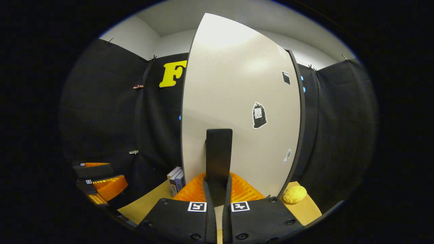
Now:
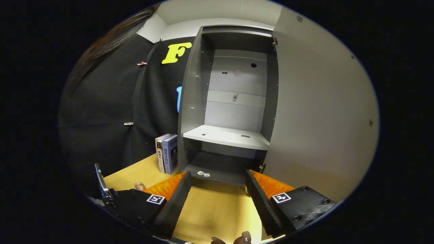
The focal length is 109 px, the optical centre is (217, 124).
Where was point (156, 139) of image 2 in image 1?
[168, 176]
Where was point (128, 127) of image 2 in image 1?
[133, 155]
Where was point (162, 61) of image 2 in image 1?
[160, 84]
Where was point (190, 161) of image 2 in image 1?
hidden
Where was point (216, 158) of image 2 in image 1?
hidden
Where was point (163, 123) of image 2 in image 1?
[168, 151]
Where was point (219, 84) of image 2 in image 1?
hidden
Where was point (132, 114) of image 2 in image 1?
[136, 142]
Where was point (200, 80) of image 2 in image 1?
hidden
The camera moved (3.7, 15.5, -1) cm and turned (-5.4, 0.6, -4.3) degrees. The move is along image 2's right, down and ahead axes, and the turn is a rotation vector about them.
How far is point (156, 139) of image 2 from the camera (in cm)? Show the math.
Match in image 1: (168, 176)
Lens distortion: too large to triangulate
Depth by eye ~ 50.3 cm
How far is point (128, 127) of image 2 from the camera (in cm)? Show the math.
Match in image 1: (133, 155)
Lens distortion: too large to triangulate
Depth by eye ~ 71.5 cm
